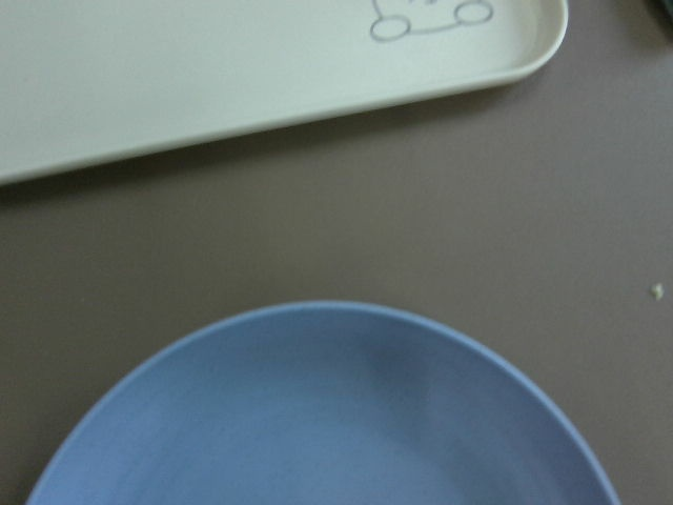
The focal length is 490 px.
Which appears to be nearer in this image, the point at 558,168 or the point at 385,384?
the point at 385,384

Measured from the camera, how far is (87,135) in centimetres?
22.1

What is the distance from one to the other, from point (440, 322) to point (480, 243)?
0.130 ft

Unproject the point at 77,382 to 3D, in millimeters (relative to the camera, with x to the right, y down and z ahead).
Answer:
(-110, 55, 204)

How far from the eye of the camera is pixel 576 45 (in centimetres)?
23.4

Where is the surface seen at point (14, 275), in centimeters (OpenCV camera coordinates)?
(-14.2, 1.1, 21.2)

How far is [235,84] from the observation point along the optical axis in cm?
22.7

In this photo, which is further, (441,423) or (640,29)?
(640,29)

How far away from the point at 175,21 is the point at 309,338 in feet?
0.542

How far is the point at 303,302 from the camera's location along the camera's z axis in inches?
8.28

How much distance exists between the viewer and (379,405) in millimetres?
195

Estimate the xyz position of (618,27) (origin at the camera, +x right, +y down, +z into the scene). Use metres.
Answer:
(0.137, -0.109, 0.236)

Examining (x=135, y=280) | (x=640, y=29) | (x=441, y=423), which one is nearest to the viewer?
(x=441, y=423)

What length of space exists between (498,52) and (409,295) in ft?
0.407

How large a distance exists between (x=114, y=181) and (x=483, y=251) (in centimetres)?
16.8

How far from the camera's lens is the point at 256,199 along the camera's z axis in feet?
0.717

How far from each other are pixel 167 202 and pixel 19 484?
13.0 centimetres

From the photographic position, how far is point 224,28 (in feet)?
0.762

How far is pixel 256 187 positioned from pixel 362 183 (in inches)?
1.89

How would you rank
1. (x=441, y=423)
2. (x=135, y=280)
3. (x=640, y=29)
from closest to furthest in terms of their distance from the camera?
(x=441, y=423) → (x=135, y=280) → (x=640, y=29)

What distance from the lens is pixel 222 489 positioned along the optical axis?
0.191 metres

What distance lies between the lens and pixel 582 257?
8.46 inches

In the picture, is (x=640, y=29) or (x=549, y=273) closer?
(x=549, y=273)
